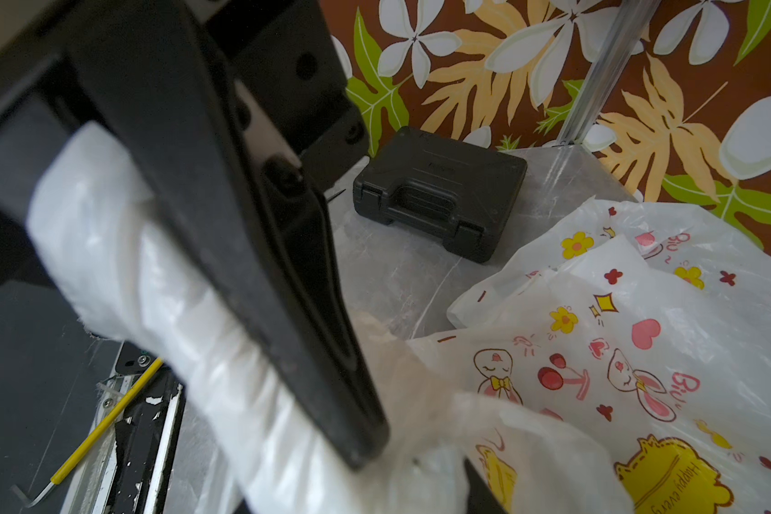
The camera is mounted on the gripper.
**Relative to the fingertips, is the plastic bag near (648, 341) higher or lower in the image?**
The plastic bag near (648, 341) is higher in the image.

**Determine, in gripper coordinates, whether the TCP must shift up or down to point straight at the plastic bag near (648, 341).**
It's down.

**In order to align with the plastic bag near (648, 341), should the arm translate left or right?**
Right, as far as I can tell.

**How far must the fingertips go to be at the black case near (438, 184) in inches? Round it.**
That's about 17 inches.

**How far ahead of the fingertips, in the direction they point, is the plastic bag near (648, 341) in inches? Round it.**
About 7 inches.

